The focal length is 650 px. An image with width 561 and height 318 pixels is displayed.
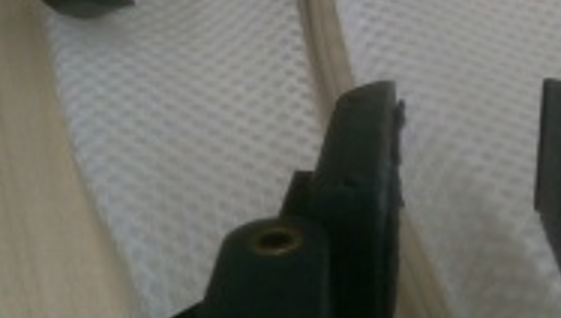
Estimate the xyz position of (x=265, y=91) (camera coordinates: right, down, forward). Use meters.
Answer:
(-0.003, -0.018, 0.177)

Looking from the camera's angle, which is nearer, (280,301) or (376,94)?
(280,301)

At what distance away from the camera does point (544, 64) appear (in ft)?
0.54

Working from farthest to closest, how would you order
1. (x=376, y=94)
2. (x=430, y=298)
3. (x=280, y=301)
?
(x=430, y=298) → (x=376, y=94) → (x=280, y=301)

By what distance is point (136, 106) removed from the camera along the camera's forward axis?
7.22 inches

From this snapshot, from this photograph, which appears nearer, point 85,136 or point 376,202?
point 376,202

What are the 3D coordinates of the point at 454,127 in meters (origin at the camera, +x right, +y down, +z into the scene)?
(0.044, -0.008, 0.162)

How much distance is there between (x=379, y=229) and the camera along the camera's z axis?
0.07m

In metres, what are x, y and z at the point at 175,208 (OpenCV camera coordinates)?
(-0.025, 0.012, 0.171)

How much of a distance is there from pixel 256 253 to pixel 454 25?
0.409ft

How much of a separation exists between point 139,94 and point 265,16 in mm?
40

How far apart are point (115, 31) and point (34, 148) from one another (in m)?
0.04

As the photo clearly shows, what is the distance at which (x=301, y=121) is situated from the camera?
6.75 inches

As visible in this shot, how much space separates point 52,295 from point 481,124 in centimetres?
11.4

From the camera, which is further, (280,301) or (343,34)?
(343,34)

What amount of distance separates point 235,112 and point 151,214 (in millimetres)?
33

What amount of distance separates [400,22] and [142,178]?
7.9 centimetres

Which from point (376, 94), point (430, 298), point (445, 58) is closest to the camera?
point (376, 94)

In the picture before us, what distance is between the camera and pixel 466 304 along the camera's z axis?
144 millimetres

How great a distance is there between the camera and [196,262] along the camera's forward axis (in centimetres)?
16.5

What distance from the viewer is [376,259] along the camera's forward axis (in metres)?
0.07

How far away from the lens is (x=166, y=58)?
0.19 meters

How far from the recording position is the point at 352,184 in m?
0.08
